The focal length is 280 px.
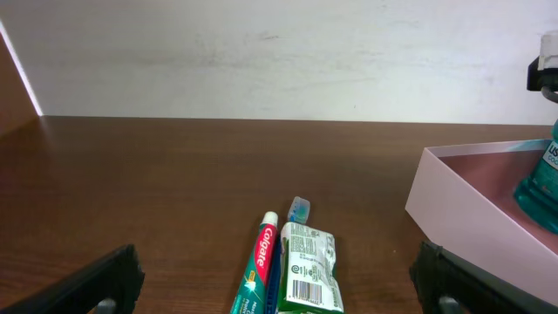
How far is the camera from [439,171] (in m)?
0.298

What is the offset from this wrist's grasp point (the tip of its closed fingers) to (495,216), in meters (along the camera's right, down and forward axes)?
(0.174, 0.014, 0.130)

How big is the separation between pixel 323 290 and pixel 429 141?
429mm

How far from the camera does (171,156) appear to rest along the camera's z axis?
0.483m

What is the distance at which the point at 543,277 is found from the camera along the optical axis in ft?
0.614

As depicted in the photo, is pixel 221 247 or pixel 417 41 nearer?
pixel 221 247

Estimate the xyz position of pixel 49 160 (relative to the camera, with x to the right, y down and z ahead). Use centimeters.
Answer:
(-38.4, 0.5, 46.6)

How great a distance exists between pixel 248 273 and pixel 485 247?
8.14 inches

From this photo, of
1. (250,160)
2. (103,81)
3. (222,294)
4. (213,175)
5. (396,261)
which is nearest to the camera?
(222,294)

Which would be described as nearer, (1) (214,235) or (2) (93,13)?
(1) (214,235)

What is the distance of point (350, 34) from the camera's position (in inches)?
20.96

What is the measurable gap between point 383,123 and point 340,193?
0.289m

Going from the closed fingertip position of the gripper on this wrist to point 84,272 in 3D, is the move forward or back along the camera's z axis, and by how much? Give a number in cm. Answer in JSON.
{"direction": "back", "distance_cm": 2.3}

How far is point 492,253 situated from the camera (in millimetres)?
229

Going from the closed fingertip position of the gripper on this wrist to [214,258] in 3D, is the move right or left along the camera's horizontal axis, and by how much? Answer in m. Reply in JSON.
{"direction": "left", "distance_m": 0.068}

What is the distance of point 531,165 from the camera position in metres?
0.366

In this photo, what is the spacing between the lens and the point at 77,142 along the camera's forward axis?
1.714 feet

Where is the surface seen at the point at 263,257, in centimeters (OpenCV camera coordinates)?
(-1.6, 9.8, 27.8)

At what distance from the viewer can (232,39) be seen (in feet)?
1.776

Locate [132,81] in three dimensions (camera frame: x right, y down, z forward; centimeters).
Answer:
(-30.9, -15.9, 58.7)

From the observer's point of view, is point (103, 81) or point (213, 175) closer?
point (213, 175)

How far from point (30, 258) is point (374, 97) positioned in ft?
1.964

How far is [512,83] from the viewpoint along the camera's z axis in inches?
22.63

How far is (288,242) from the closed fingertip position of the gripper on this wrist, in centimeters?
17.6

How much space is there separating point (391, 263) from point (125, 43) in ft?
1.946

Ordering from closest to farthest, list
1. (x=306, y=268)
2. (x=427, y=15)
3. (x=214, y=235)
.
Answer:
(x=306, y=268)
(x=214, y=235)
(x=427, y=15)

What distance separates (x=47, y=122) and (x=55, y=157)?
0.186 meters
